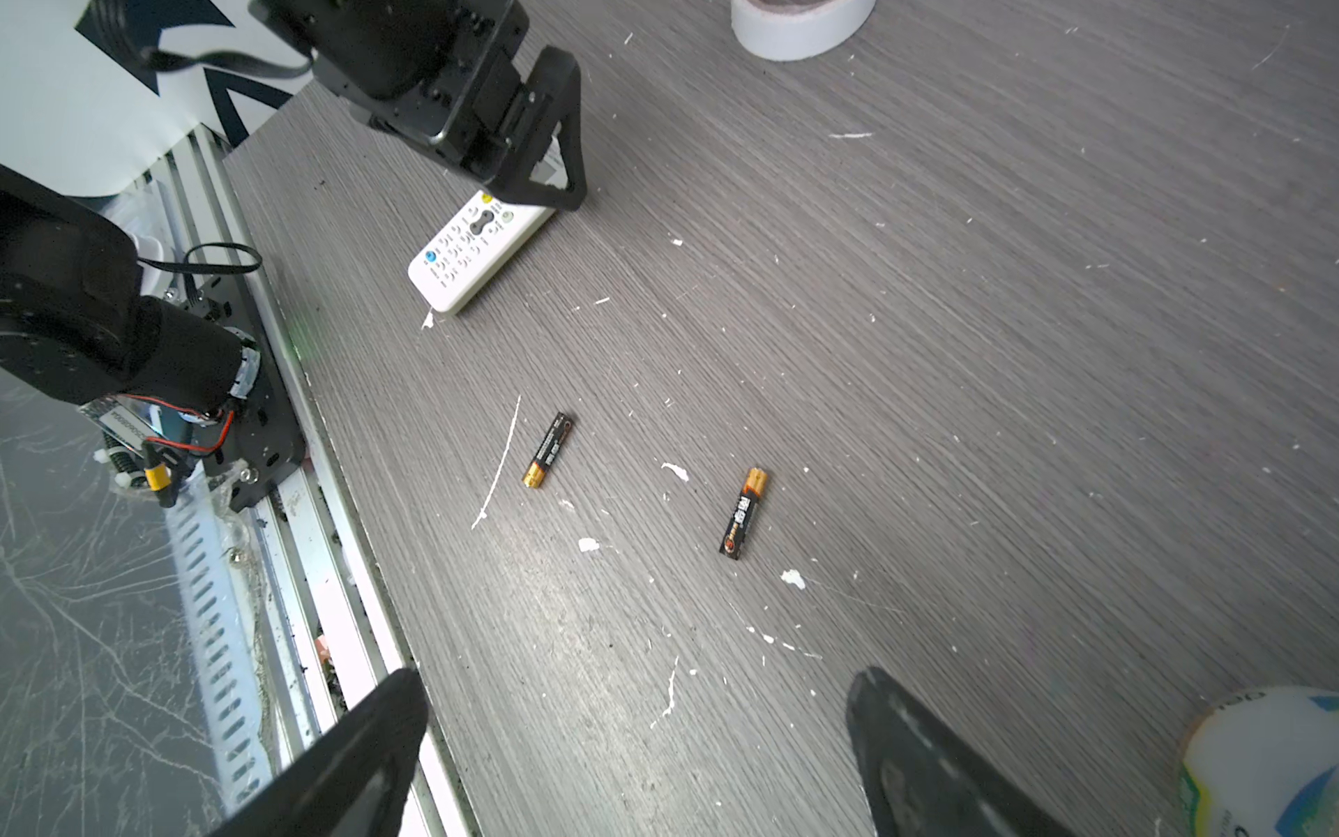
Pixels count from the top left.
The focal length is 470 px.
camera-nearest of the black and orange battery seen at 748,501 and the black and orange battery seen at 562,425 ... The black and orange battery seen at 748,501
